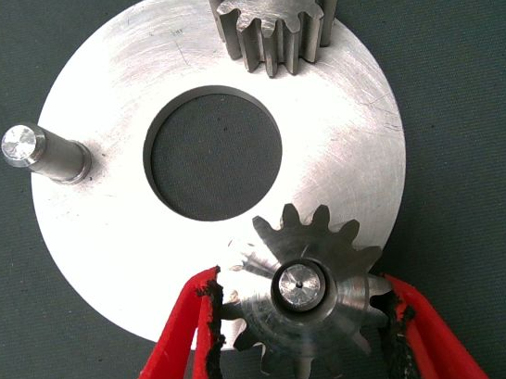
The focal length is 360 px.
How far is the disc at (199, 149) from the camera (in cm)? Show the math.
Real size ≈ 13.4 cm
Edge pixels: (37, 216), (382, 74)
Size in the image = √((382 − 37)² + (216 − 74)²) = 373 px
Depth = focal length × real size ÷ size in the image = 360 × 13.4 ÷ 373 = 12.9 cm
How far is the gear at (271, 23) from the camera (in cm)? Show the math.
Real size ≈ 3.7 cm
Edge pixels: (217, 23), (332, 23)
Size in the image = 332 − 217 = 115 px
Depth = focal length × real size ÷ size in the image = 360 × 3.7 ÷ 115 = 11.6 cm
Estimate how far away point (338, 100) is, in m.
0.13
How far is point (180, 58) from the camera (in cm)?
13.3
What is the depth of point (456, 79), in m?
0.14
